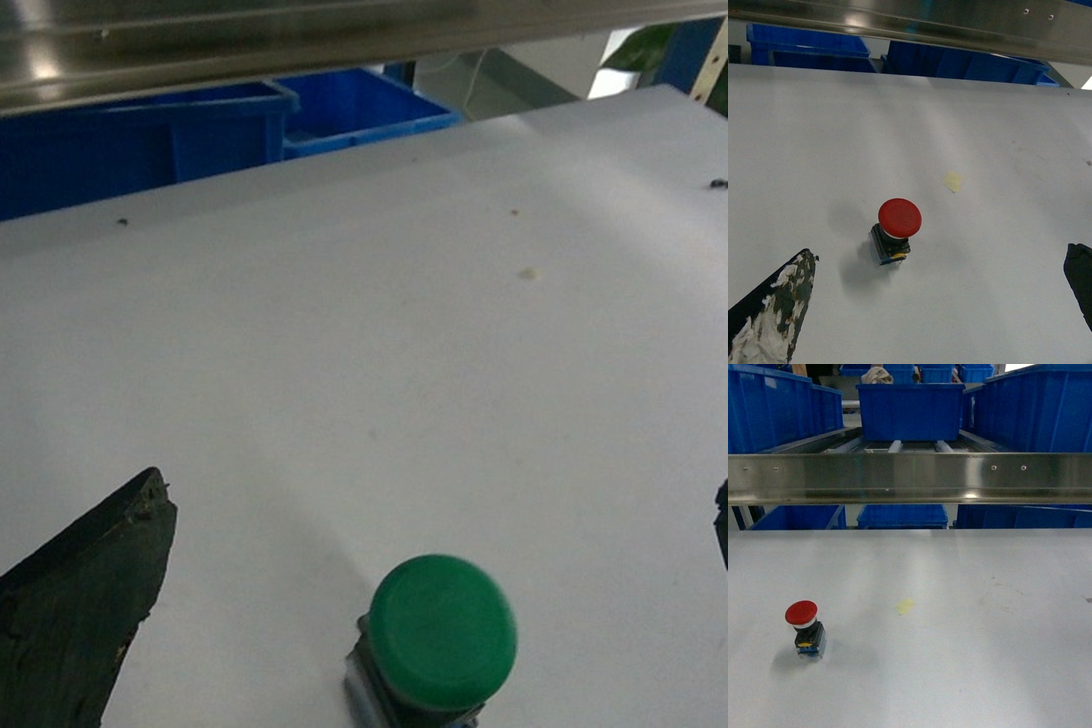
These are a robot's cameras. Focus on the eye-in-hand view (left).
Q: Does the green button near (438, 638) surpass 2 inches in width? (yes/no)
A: No
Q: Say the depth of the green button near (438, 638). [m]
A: Its depth is about 0.159 metres.
